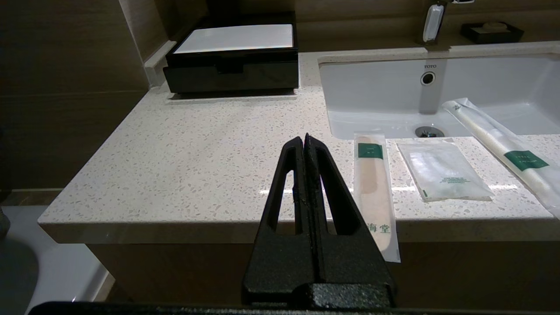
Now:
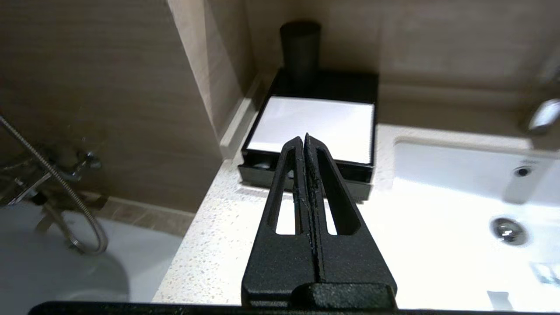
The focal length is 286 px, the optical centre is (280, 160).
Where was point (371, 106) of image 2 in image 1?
[290, 25]
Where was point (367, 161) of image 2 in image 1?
[291, 46]
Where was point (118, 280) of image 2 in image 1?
[22, 257]
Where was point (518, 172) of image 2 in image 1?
[424, 79]
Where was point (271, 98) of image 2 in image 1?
[195, 30]
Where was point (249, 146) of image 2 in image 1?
[174, 52]
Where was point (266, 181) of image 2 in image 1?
[195, 87]
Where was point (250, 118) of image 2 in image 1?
hidden
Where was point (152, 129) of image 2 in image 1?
[63, 59]
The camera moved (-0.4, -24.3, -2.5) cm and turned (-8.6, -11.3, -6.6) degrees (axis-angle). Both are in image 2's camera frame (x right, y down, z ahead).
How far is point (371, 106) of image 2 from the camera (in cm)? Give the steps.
Match in image 1: (290, 25)
Lens distortion: small
With the camera's turn undone = (290, 25) rotated by (8.6, 11.3, 6.6) degrees = (372, -32)
Disparity in y = -32 - 106 = -138 px
Pixels from centre = -32 - 160 = -192 px
Depth = (focal length × move down - pixels from centre × move ahead) / disparity = (286 × (-24.3) - (-192) × (-2.5)) / (-138) = (-6949.8 - 480) / (-138) = -7429.8 / (-138) = 53.8 cm
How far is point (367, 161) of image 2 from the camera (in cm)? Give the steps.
Match in image 1: (291, 46)
Lens distortion: small
With the camera's turn undone = (291, 46) rotated by (8.6, 11.3, 6.6) degrees = (369, -7)
Disparity in y = -7 - 161 = -168 px
Pixels from centre = -7 - 160 = -167 px
Depth = (focal length × move down - pixels from centre × move ahead) / disparity = (286 × (-24.3) - (-167) × (-2.5)) / (-168) = (-6949.8 - 417.5) / (-168) = -7367.3 / (-168) = 43.9 cm
